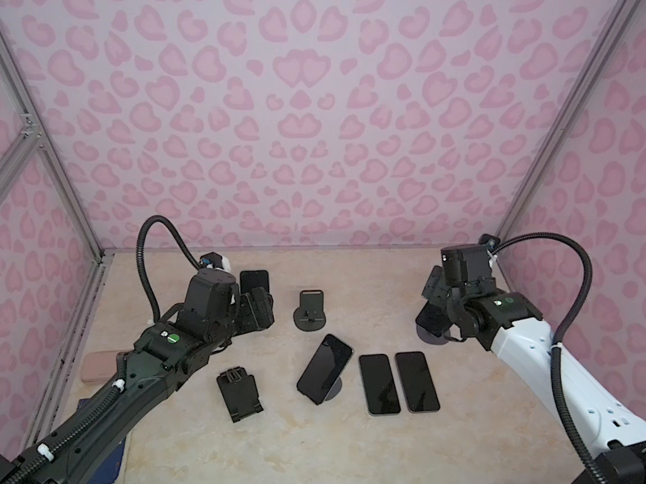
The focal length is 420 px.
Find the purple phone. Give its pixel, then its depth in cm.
(378, 382), 95.2 cm
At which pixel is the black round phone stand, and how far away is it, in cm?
(309, 317), 102.3 cm
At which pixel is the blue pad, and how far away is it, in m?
(115, 468), 0.820 m
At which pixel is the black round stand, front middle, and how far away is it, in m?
(336, 391), 0.946 m
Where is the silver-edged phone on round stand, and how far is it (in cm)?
(418, 387), 94.7 cm
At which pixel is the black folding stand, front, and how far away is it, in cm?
(238, 388), 86.5 cm
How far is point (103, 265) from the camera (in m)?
1.218
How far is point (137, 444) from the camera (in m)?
0.871
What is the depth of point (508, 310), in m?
0.568
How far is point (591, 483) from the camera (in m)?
0.433
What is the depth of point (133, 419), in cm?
49.8
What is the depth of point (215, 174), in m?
1.074
